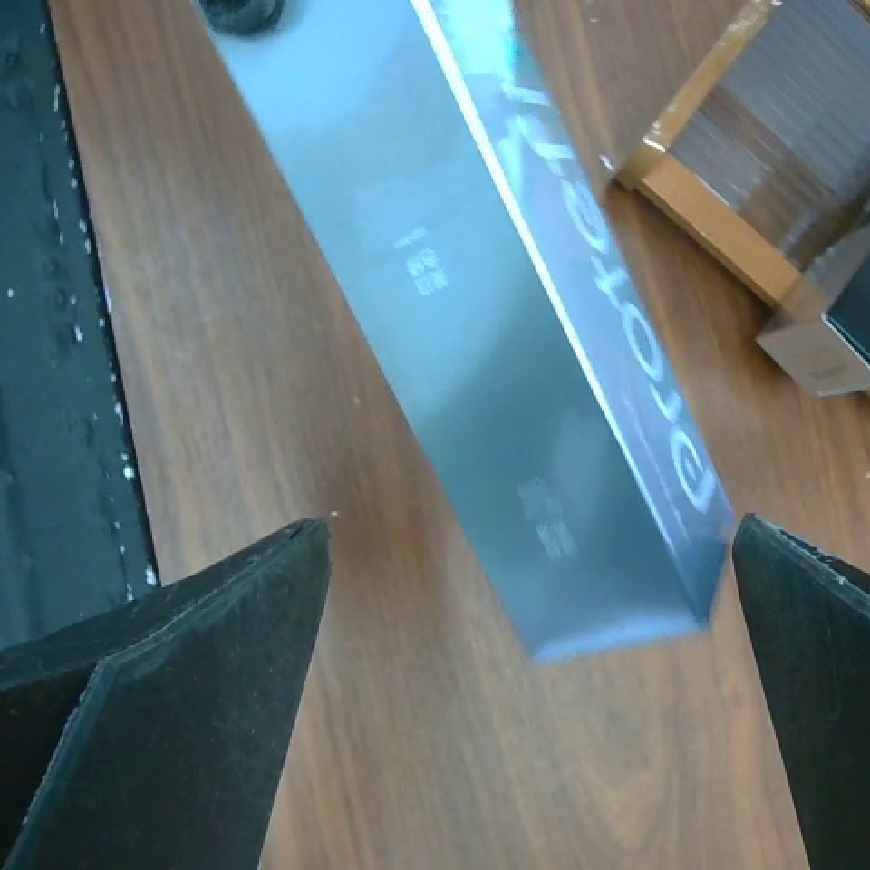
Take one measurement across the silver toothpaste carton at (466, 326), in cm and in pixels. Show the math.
Actual size ≈ 5.2 cm
Endpoints: (384, 368), (619, 251)
Size in pixels = √((619 - 384)² + (368 - 251)²) = 263 px
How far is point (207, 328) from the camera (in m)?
0.291
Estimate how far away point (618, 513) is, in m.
0.123
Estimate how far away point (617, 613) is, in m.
0.130
